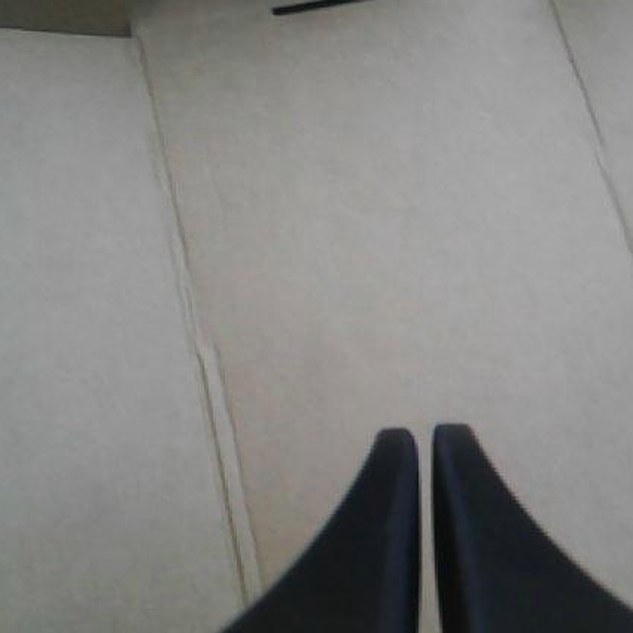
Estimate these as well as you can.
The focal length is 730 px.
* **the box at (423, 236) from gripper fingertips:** 202 mm.
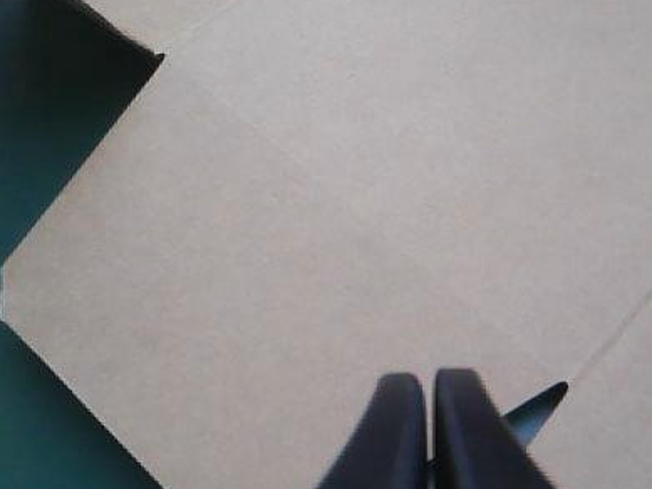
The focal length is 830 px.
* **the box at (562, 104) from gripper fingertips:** 239 mm.
